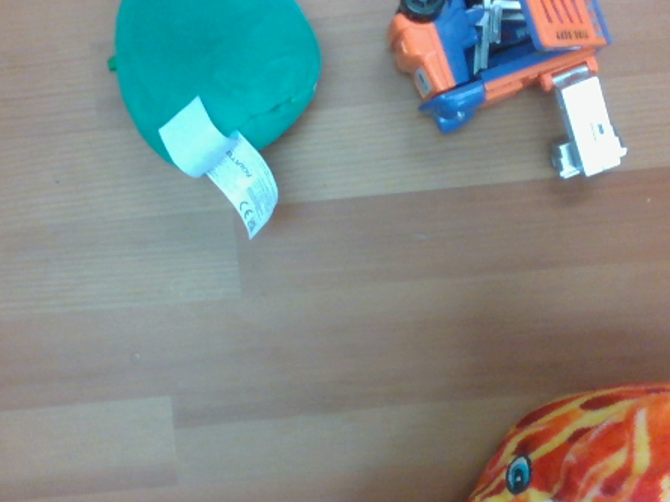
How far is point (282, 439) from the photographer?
16.88 inches

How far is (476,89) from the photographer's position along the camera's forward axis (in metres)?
0.392

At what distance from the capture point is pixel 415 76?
0.409 metres

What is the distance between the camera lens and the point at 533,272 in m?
0.432

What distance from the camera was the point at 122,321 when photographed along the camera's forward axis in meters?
0.429

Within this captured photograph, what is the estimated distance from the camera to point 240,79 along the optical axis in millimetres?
395

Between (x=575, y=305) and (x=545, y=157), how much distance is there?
0.230 ft

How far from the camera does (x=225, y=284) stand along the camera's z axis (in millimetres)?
430

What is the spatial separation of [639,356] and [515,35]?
158mm

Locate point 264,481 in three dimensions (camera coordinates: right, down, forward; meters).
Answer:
(-0.033, 0.108, 0.428)

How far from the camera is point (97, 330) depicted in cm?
42.9

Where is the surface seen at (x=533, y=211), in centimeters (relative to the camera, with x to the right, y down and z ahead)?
(9.2, -1.8, 43.2)

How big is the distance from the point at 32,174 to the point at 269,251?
0.119 meters

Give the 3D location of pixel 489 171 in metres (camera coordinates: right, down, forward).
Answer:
(0.072, -0.037, 0.433)

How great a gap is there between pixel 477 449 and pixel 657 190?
0.146 metres

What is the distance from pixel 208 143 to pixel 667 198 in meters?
0.213

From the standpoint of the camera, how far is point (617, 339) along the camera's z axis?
432 mm

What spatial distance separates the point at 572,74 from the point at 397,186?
91mm
